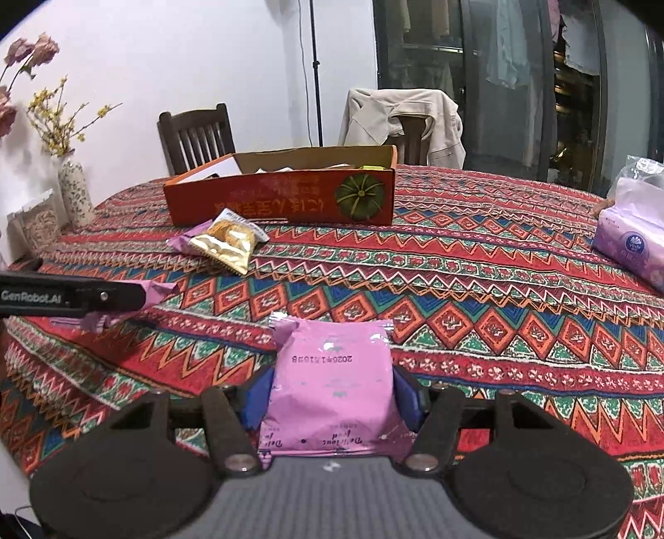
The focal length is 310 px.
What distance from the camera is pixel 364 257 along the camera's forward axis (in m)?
0.298

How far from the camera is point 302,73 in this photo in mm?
1604

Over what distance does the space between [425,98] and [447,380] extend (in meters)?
1.292

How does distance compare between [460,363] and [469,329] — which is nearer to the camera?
[460,363]

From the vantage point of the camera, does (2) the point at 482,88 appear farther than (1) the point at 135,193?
Yes

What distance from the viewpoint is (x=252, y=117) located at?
139.5 centimetres

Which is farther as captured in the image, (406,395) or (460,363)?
(460,363)

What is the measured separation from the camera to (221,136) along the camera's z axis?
114.4 cm

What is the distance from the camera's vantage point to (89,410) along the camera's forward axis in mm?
153

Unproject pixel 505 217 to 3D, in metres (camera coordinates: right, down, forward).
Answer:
(0.243, -0.117, 0.376)

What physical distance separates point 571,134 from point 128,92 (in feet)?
12.946

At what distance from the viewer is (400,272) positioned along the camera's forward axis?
27.4cm

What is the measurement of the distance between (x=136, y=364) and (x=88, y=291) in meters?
0.091

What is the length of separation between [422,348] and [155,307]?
0.229 metres

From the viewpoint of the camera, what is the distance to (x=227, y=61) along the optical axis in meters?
1.065

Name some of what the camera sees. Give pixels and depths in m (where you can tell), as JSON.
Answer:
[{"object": "flowered vase", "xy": [75, 195]}, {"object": "patterned tablecloth", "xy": [477, 290], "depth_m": 0.241}, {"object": "purple tissue pack", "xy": [631, 241]}]

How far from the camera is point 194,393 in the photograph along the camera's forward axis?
171 mm

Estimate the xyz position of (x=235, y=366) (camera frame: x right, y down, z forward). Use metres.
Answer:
(-0.063, 0.043, 0.190)
